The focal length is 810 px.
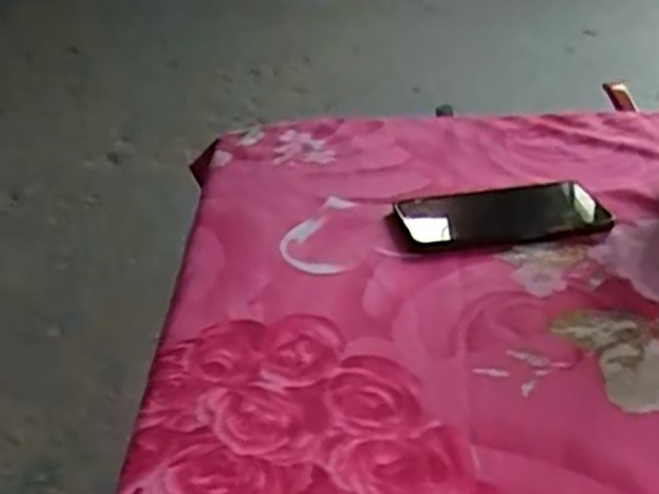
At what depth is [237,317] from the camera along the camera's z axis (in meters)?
0.554

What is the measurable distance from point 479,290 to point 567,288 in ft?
0.195

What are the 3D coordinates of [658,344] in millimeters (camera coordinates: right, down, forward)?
(206, 61, 514)

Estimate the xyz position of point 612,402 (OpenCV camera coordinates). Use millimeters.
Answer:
(163, 90, 474)

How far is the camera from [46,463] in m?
1.172

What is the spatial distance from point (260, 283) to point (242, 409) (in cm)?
12.3

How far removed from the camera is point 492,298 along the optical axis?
22.24 inches

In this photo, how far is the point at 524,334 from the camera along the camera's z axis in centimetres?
52.6

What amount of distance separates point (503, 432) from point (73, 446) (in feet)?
2.838

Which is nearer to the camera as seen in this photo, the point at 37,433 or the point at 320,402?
the point at 320,402

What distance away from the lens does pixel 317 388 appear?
1.614ft

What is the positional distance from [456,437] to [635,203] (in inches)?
12.00

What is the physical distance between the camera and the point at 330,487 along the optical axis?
0.427 metres

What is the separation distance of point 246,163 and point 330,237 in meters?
0.159

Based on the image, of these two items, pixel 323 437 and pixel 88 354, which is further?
pixel 88 354

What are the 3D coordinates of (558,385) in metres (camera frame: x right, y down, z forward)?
(0.136, 0.082, 0.486)

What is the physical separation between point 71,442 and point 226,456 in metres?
0.800

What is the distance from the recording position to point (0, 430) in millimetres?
1226

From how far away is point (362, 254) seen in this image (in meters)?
0.608

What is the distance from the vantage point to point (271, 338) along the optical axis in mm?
532

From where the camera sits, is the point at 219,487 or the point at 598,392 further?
the point at 598,392

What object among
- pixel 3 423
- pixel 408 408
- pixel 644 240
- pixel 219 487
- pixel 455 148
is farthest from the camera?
pixel 3 423

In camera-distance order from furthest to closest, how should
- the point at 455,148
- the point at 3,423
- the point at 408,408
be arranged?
the point at 3,423 > the point at 455,148 > the point at 408,408
